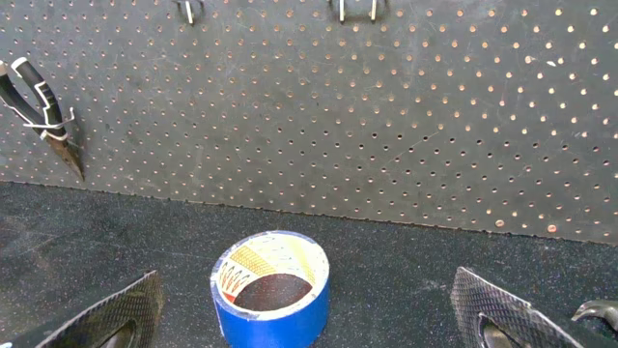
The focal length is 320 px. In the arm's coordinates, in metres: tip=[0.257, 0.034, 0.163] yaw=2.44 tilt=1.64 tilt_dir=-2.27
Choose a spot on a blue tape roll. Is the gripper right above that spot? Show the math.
Blue tape roll: pixel (275, 327)
Spot straight below the gripper: below the picture
Gap right in the picture ≈ -0.028 m
Gap up in the picture ≈ 0.058 m
Picture right, in the arm's axes = (cos(yaw), sin(yaw)) = (cos(2.44), sin(2.44)) = (-0.764, 0.645)
Picture up, in the arm's axes = (-sin(yaw), cos(yaw)) = (-0.645, -0.764)
Move = gap right × picture right + gap up × picture up = -0.028 × (-0.764, 0.645) + 0.058 × (-0.645, -0.764) = (-0.016, -0.062) m
Target = tip + move = (0.257, 0.034) + (-0.016, -0.062) = (0.241, -0.028) m
Distance to move = √((-0.016)² + (-0.062)²) = 0.064 m
Lined up (within 0.02 m)? 0.064 ≥ 0.02, so no
